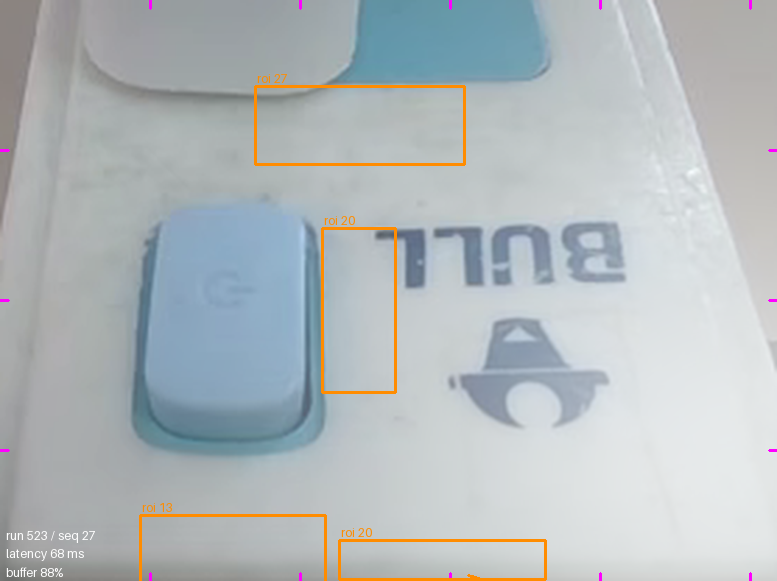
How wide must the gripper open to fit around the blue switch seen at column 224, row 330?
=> Roughly 1.3 centimeters.
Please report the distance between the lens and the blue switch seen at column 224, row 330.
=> The depth is 7.6 centimeters.
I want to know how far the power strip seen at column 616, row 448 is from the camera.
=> 7.4 centimeters or so.
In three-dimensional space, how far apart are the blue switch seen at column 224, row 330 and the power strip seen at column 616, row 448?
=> My estimate is 2.8 centimeters.
